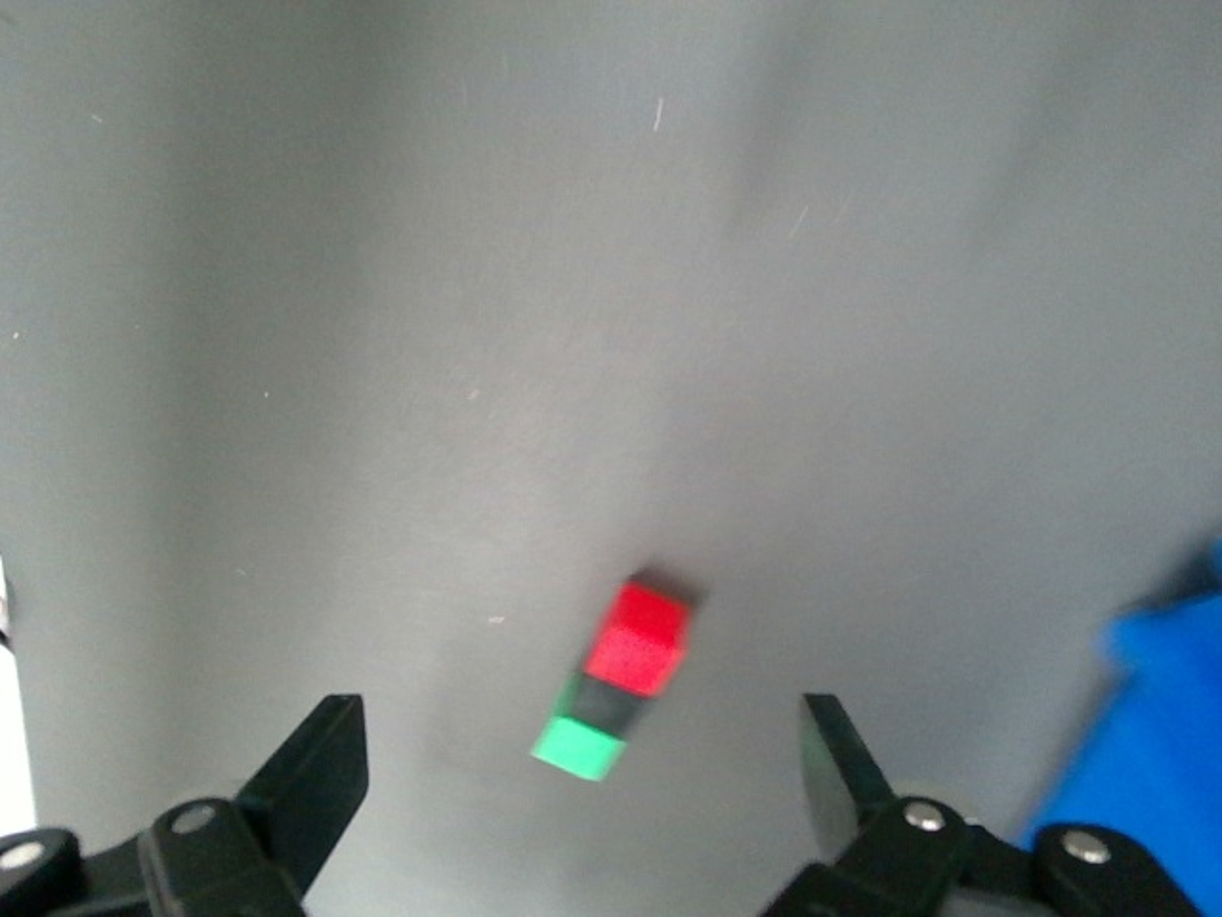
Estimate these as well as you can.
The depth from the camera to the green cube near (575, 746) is 40 cm.
